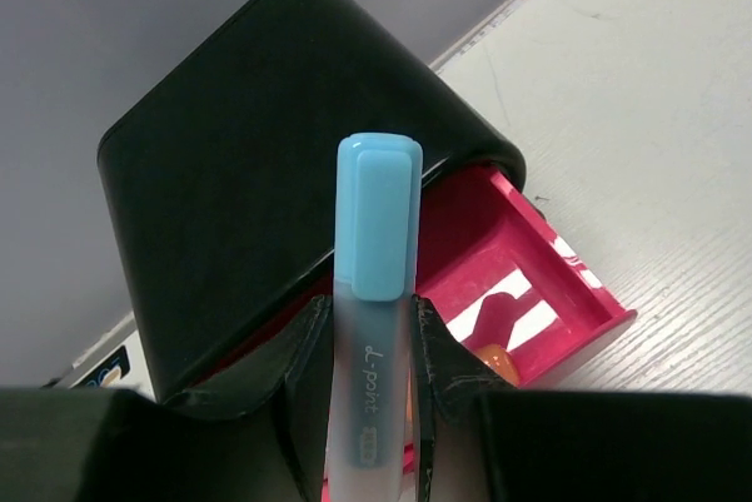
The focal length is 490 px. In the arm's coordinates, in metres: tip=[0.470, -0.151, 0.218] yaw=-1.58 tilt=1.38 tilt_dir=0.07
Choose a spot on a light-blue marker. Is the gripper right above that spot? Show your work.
Light-blue marker: pixel (376, 237)
Spot straight below the gripper: (373, 309)
Gap right in the picture ≈ 0.013 m
Gap up in the picture ≈ 0.008 m
Picture right, in the arm's axes = (cos(yaw), sin(yaw)) = (cos(-1.58), sin(-1.58)) = (-0.009, -1.000)
Picture up, in the arm's axes = (-sin(yaw), cos(yaw)) = (1.000, -0.009)
Move = gap right · picture right + gap up · picture up = 0.013 · (-0.009, -1.000) + 0.008 · (1.000, -0.009) = (0.008, -0.013) m
Target = tip + move = (0.470, -0.151) + (0.008, -0.013) = (0.478, -0.164) m
Length of the move = √(0.008² + (-0.013)²) = 0.015 m
Lined up (within 0.02 m)? 0.015 < 0.02, so yes
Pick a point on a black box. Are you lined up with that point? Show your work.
Black box: pixel (238, 187)
Spot straight below the gripper: (373, 309)
Gap right in the picture ≈ -0.081 m
Gap up in the picture ≈ 0.078 m
Picture right, in the arm's axes = (cos(yaw), sin(yaw)) = (cos(-1.58), sin(-1.58)) = (-0.009, -1.000)
Picture up, in the arm's axes = (-sin(yaw), cos(yaw)) = (1.000, -0.009)
Move = gap right · picture right + gap up · picture up = -0.081 · (-0.009, -1.000) + 0.078 · (1.000, -0.009) = (0.079, 0.080) m
Target = tip + move = (0.470, -0.151) + (0.079, 0.080) = (0.549, -0.071) m
Length of the move = √(0.079² + 0.080²) = 0.112 m
Lined up (within 0.02 m)? 0.112 ≥ 0.02, so no
